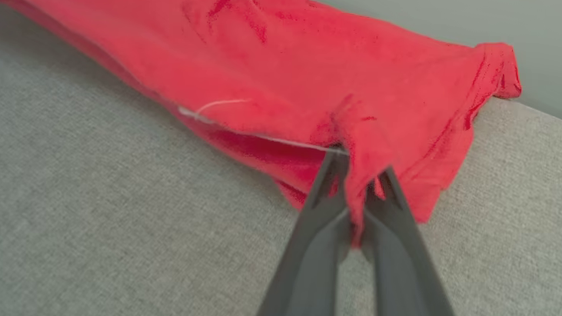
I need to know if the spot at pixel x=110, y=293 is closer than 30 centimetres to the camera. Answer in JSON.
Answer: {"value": true}
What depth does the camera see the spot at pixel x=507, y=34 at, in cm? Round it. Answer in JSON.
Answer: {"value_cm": 37}
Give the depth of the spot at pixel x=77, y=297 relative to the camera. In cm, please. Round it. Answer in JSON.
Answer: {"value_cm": 20}
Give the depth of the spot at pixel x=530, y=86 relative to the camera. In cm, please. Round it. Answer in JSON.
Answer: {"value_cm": 40}
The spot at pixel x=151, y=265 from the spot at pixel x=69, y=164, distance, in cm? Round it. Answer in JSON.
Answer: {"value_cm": 8}
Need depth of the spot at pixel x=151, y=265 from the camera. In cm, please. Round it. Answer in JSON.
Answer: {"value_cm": 20}
